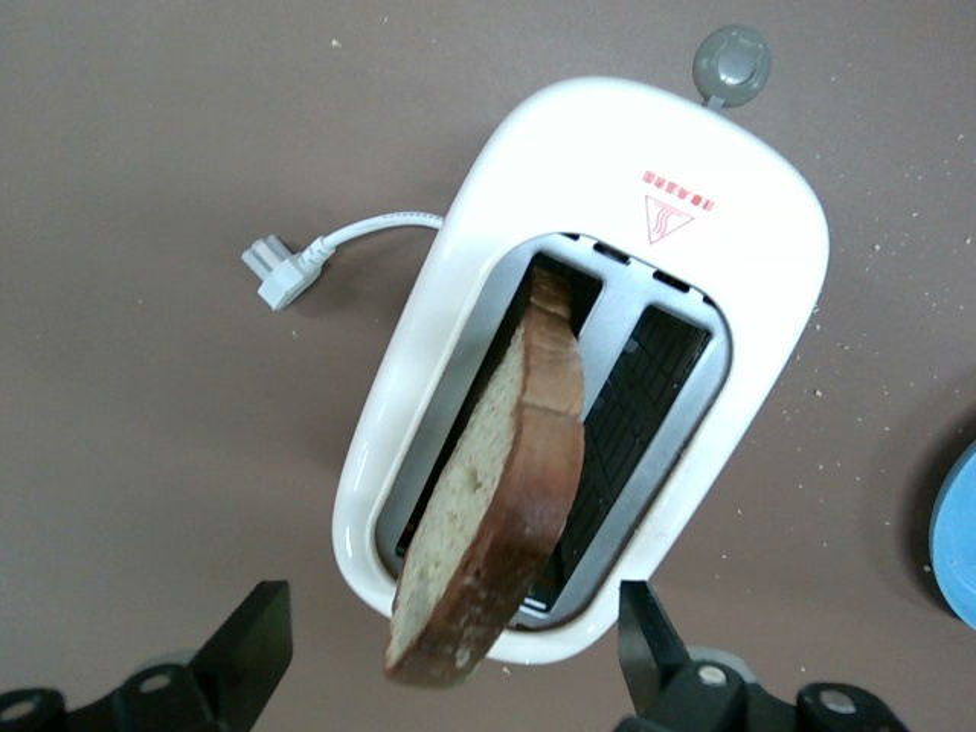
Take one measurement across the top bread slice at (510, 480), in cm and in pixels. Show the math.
Actual size ≈ 10.8 cm
Edge pixels: (419, 684), (574, 340)
Size in pixels = √((574 - 419)² + (684 - 340)²) = 377 px
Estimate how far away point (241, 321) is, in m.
0.364
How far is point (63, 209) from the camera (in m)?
0.347
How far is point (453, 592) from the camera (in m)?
0.139
